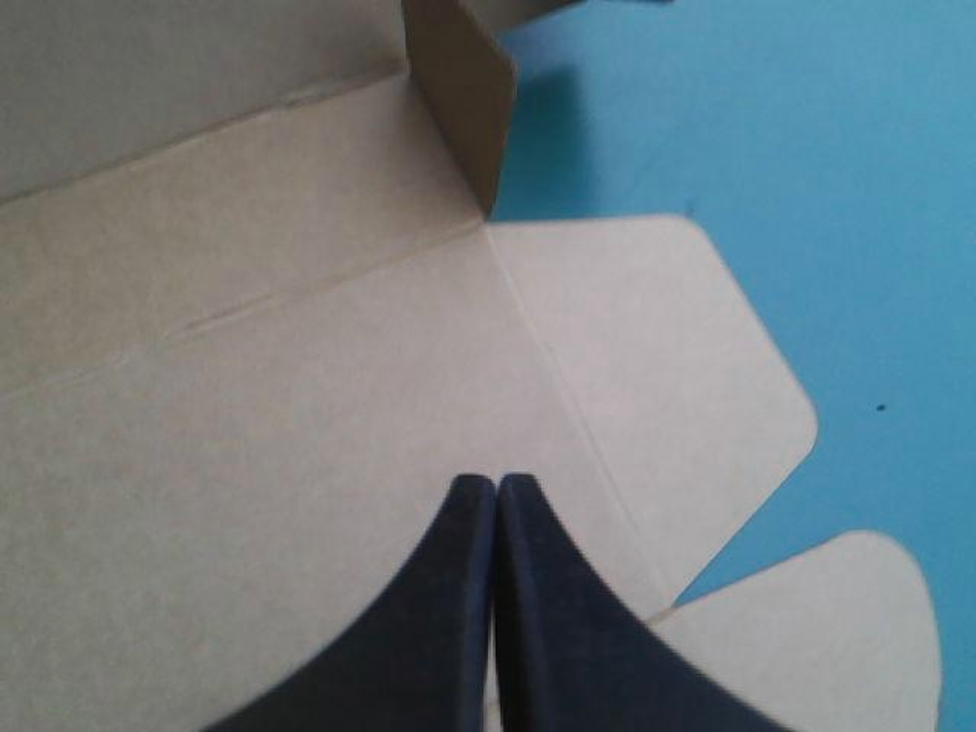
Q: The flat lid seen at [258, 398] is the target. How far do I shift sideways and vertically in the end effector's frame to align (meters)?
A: 0.099 to the left and 0.068 down
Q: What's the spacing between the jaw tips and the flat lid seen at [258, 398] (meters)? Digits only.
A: 0.223
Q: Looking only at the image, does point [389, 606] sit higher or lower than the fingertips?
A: lower
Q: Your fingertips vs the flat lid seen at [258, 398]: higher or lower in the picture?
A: lower
